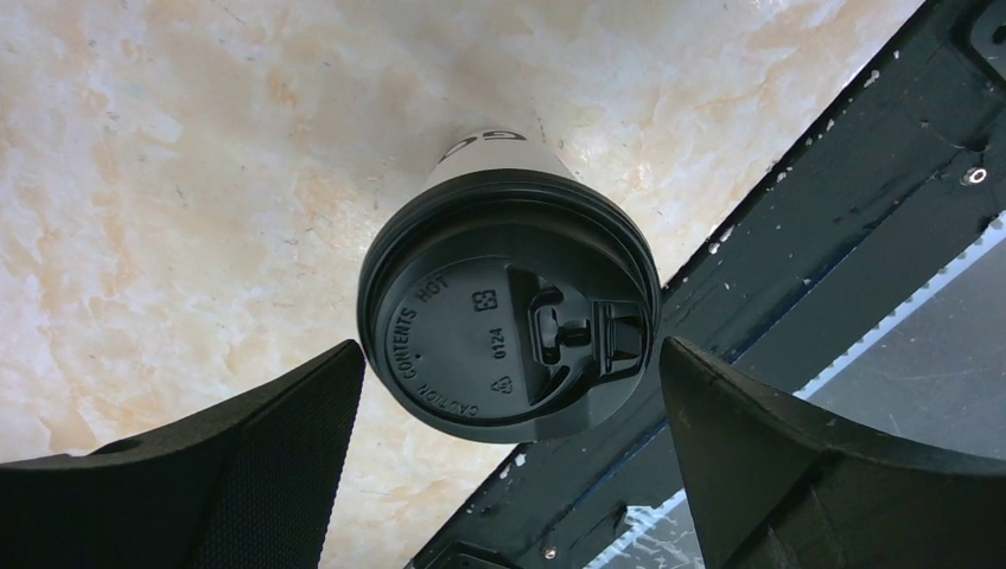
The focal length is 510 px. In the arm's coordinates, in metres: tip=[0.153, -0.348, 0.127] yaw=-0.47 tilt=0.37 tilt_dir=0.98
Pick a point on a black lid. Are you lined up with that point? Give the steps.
Black lid: pixel (508, 307)
Going straight down, the gripper lands at: (511, 351)
Offset right in the picture ≈ -0.001 m
Offset up in the picture ≈ 0.018 m
Picture right, in the arm's axes = (cos(yaw), sin(yaw)) = (cos(-0.47), sin(-0.47)) = (0.892, -0.453)
Picture up, in the arm's axes = (-sin(yaw), cos(yaw)) = (0.453, 0.892)
Move = offset right * picture right + offset up * picture up = -0.001 * (0.892, -0.453) + 0.018 * (0.453, 0.892) = (0.007, 0.017) m
Target = tip + move = (0.153, -0.348) + (0.007, 0.017) = (0.160, -0.331) m
Length of the move = sqrt(0.007^2 + 0.017^2) = 0.018 m
Lined up (within 0.02 m)? 0.018 < 0.02, so yes
